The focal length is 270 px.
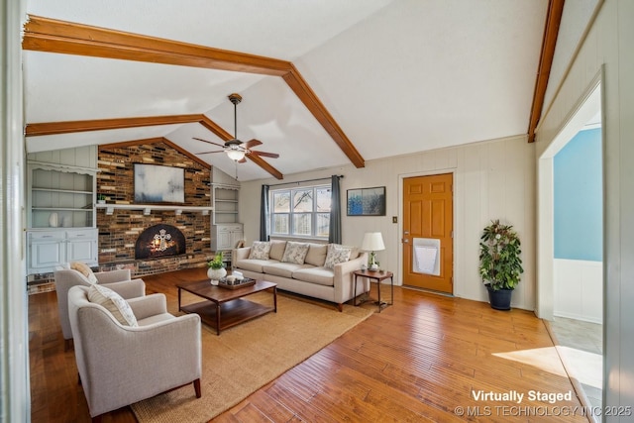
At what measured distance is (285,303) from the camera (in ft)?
13.5

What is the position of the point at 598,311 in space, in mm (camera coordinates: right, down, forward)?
(3507, 1245, 3361)

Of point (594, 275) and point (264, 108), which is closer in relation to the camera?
point (594, 275)

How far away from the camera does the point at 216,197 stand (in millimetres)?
7926

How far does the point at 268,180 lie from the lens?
7383 millimetres

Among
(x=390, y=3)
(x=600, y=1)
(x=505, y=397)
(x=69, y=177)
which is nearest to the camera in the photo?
(x=600, y=1)

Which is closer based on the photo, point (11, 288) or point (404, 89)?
point (11, 288)

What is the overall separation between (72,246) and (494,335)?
6.92 m

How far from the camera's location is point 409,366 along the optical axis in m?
2.46

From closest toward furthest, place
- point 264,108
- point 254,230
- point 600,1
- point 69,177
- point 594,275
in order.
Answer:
1. point 600,1
2. point 594,275
3. point 264,108
4. point 69,177
5. point 254,230

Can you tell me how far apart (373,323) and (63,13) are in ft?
13.1

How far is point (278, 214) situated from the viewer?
733 cm

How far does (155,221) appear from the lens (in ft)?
21.7

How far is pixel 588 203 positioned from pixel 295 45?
13.6 ft

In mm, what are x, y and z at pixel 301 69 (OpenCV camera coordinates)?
(-209, -1928, 3678)

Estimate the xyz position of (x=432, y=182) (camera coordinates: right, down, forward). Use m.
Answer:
(2.00, -0.50, 4.67)

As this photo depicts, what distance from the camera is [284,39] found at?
2.86 meters

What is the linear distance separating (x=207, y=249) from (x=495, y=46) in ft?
24.4

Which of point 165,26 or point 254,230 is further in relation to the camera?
point 254,230

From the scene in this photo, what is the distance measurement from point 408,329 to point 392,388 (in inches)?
46.3

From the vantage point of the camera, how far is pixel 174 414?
1.89 metres

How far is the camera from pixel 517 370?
2408mm

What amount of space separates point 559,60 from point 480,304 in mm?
3200
